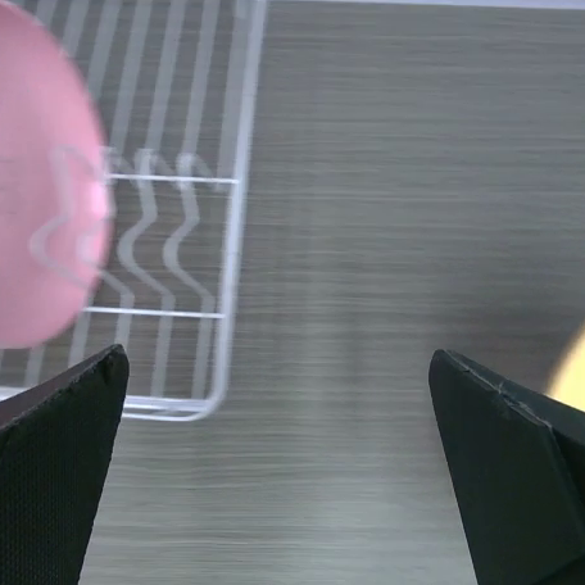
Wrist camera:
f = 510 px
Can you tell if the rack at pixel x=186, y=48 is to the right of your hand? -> no
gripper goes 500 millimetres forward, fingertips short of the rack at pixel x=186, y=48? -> no
